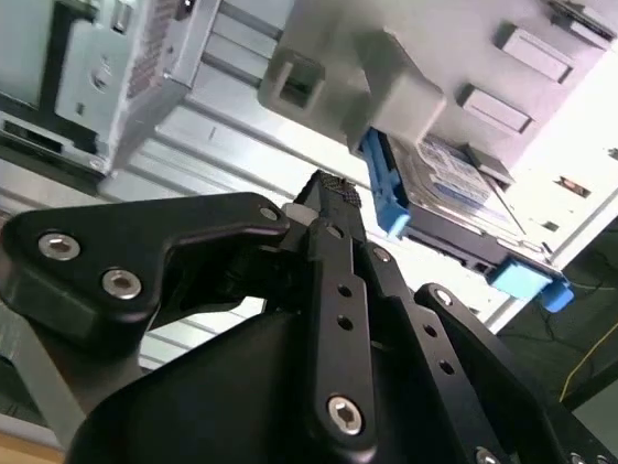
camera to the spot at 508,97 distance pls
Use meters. 0.332m
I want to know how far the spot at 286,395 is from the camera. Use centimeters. 7.5cm
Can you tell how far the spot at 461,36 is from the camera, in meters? 0.310m
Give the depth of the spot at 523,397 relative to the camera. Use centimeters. 10.0cm
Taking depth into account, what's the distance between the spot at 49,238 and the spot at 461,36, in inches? 12.4in
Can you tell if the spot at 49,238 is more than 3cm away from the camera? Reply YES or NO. YES
